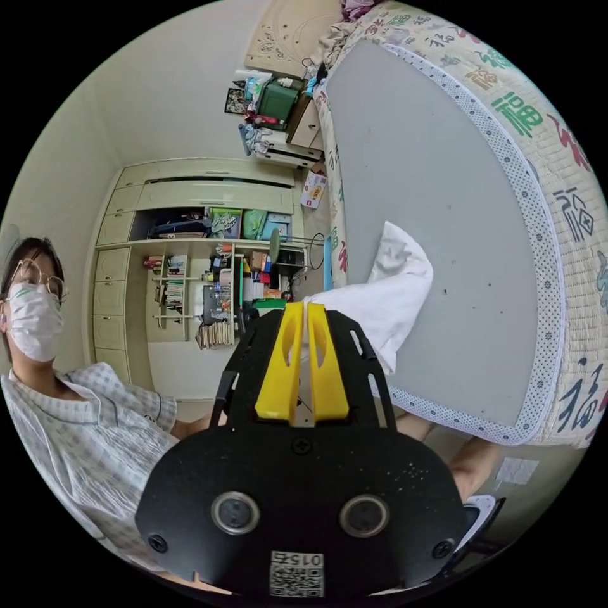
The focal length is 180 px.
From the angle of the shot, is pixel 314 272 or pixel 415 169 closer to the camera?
pixel 415 169

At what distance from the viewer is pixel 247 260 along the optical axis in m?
2.524

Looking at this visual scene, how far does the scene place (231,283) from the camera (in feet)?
7.082

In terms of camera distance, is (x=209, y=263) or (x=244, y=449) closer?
(x=244, y=449)

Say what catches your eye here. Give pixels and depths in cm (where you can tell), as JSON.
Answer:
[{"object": "grey sheet", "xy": [430, 190], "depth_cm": 23.7}, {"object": "garment", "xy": [386, 298]}, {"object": "cluttered bedside stand", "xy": [308, 126]}]

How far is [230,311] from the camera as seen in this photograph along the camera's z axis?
219.1cm

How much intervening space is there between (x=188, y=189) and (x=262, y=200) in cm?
111.9

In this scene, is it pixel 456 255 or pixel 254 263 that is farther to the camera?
pixel 254 263

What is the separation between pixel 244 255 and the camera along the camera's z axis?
2.440 m

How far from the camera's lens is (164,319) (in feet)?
7.832

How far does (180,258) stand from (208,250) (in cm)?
54.8

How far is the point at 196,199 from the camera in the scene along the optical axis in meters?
1.930

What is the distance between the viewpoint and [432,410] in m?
0.243

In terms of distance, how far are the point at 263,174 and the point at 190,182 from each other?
3.557 ft

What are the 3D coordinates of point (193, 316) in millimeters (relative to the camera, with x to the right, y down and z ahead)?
(-1754, 92, 2452)

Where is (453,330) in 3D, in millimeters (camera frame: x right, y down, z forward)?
(231, 31, 224)

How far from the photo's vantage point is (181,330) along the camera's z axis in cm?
249.5

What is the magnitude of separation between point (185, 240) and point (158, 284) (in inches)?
41.67
